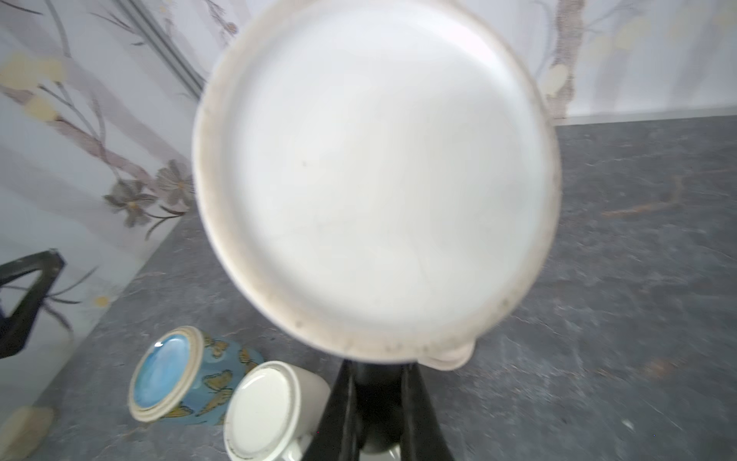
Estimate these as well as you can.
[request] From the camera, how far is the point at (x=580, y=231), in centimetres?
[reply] Around 33.4 centimetres.
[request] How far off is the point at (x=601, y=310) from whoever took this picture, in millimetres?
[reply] Roughly 281 millimetres.
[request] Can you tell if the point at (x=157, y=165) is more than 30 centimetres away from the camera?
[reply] yes
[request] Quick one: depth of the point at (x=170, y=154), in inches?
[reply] 25.5 inches, roughly.
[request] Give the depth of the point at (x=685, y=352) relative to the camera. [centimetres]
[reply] Close to 24.3 centimetres.
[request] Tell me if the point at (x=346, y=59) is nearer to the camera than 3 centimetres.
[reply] no
